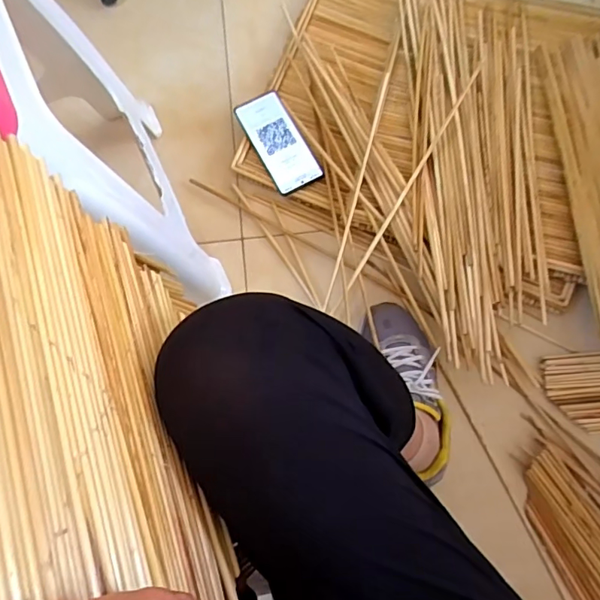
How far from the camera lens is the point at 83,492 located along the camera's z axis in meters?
0.231

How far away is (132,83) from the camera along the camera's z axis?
2.593 ft

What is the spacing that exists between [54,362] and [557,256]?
631 millimetres

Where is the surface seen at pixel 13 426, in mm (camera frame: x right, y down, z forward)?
(-117, 52, 206)

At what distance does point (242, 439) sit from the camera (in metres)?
0.330

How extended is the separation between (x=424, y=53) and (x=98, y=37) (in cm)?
50.7

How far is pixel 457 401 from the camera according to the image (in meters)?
0.703

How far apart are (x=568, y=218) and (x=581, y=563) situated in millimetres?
456

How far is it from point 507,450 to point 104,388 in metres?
0.592

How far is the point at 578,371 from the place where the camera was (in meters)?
0.693

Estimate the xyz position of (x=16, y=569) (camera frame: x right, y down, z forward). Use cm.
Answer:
(-10.2, 9.7, 18.2)

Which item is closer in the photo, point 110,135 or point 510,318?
point 510,318

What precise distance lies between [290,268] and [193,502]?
1.487 ft

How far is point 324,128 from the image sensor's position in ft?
2.397

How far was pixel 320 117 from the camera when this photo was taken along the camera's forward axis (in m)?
0.737

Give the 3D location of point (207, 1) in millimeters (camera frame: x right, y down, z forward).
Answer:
(-150, -486, 824)

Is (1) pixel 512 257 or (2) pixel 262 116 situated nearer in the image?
(1) pixel 512 257

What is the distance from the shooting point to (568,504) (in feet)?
2.159

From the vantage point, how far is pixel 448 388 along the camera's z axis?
706 mm

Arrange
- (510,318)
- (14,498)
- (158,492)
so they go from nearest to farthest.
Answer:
(14,498)
(158,492)
(510,318)

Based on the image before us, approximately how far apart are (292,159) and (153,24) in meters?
0.340

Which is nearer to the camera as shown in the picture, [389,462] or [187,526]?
[187,526]

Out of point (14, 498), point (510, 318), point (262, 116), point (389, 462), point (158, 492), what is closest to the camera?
point (14, 498)
